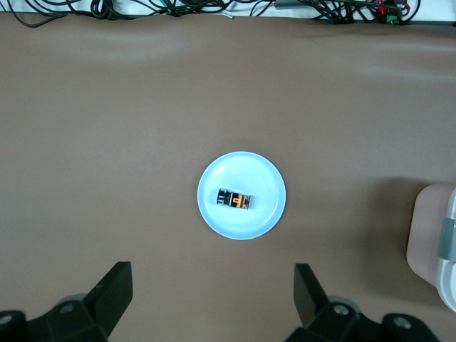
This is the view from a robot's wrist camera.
Q: how much sideways and how much vertical for the gripper to target the light blue plate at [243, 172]
Answer in a sentence.
A: Along its own axes, the gripper should go toward the light blue plate by 4 cm right and 3 cm up.
Q: How far must the end effector move forward until its tips are level with the light blue plate? Answer in a sentence.
A: The axial distance from the jaws to the light blue plate is 44 cm.
